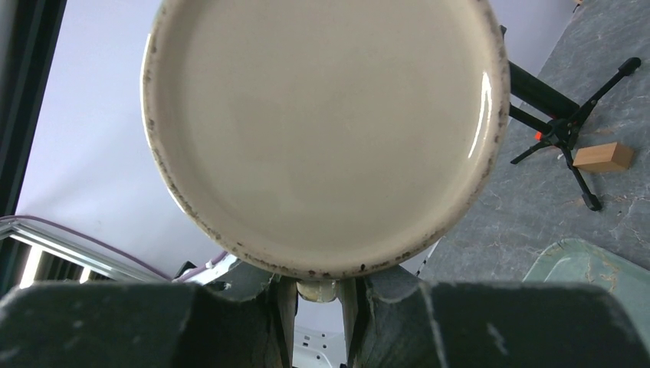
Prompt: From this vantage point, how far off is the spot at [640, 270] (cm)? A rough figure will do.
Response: 30

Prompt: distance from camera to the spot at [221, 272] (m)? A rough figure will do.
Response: 0.40

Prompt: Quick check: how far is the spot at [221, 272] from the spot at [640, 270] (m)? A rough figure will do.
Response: 0.43

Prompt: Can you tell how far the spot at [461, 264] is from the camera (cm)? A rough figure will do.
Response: 60

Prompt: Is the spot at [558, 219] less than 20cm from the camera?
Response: No.

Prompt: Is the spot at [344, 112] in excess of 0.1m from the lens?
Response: No.

